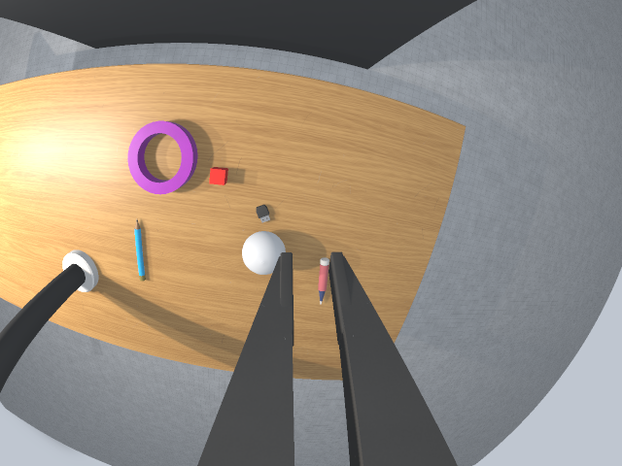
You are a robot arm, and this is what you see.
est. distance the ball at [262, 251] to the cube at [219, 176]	127 millimetres
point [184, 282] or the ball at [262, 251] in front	the ball at [262, 251]
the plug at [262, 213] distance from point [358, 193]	153 millimetres
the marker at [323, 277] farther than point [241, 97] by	98 millimetres
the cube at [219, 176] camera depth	374 millimetres
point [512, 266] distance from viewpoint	1526 millimetres
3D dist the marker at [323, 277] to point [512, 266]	1748 millimetres
